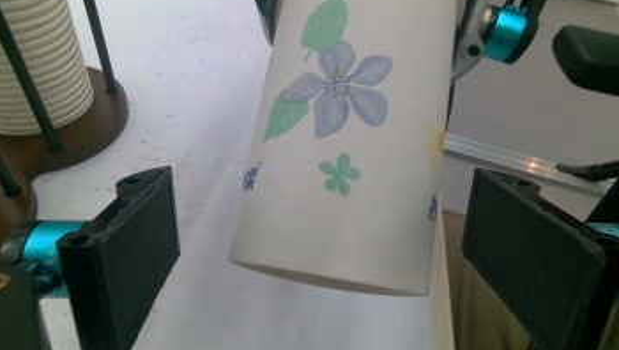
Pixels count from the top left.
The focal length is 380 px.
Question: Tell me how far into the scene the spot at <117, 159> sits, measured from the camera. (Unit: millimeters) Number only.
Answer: 244

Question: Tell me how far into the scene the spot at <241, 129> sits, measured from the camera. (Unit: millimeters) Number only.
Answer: 282

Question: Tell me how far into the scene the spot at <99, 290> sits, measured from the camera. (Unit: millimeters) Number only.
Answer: 64

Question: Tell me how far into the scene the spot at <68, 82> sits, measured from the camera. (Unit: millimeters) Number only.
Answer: 228

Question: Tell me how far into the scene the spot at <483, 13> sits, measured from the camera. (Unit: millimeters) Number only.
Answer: 125

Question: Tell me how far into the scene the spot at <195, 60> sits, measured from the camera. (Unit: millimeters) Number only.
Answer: 338

